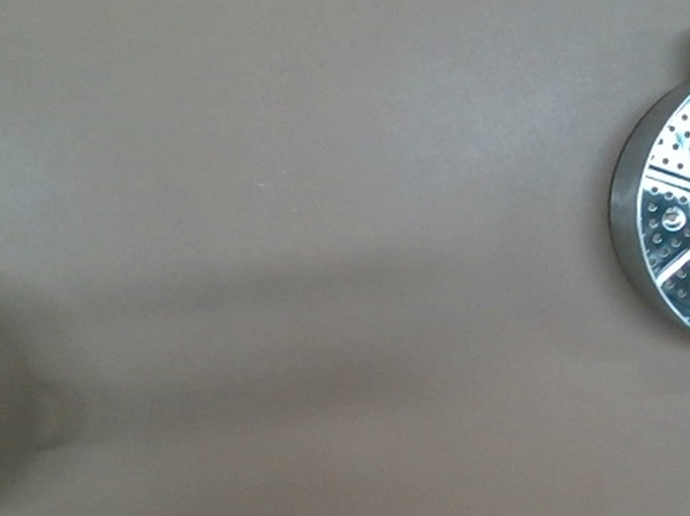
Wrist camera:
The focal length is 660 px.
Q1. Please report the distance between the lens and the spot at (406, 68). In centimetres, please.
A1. It's 57 cm away.

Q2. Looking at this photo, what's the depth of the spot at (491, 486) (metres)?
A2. The camera is 0.60 m from the spot at (491, 486).

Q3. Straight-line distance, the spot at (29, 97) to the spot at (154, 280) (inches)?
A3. Roughly 7 in in a straight line.

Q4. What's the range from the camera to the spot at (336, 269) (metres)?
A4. Close to 0.60 m.

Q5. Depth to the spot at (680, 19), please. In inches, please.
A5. 21 in or so.

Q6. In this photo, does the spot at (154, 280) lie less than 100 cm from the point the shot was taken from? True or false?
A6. true

